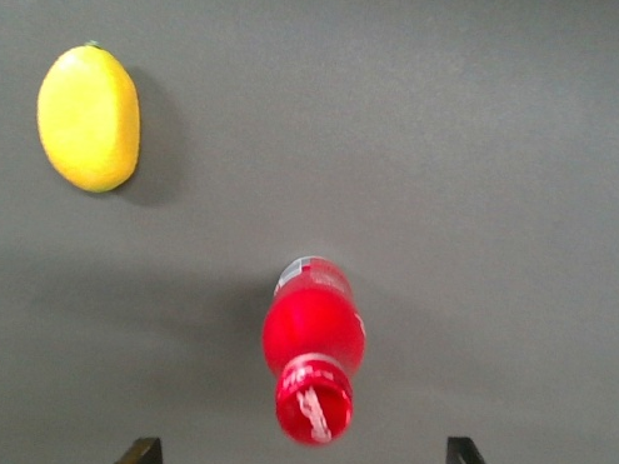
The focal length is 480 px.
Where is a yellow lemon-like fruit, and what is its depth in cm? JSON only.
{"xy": [90, 116], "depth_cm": 26.9}
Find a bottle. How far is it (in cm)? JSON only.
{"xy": [313, 347], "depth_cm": 19.6}
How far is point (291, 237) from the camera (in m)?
0.330
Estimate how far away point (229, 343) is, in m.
0.342
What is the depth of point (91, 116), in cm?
26.9
